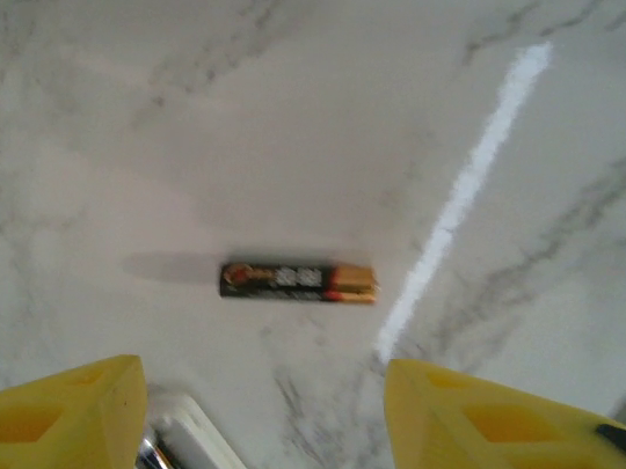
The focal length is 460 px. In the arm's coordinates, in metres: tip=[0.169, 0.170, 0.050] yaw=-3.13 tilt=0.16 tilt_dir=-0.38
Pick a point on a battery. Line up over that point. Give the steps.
Battery: at (244, 279)
Spot straight below the gripper: (284, 294)
Error right in the picture ≈ -0.011 m
Error up in the picture ≈ 0.003 m
Picture right, in the arm's axes = (cos(yaw), sin(yaw)) = (cos(-3.13), sin(-3.13)) = (-1.000, -0.012)
Picture up, in the arm's axes = (-sin(yaw), cos(yaw)) = (0.012, -1.000)
Move = error right * picture right + error up * picture up = -0.011 * (-1.000, -0.012) + 0.003 * (0.012, -1.000) = (0.011, -0.003) m
New position = tip + move = (0.169, 0.170) + (0.011, -0.003) = (0.180, 0.167) m
Length of the move = sqrt(0.011^2 + (-0.003)^2) = 0.011 m
Lined up already (within 0.02 m)? 0.011 < 0.02, so yes
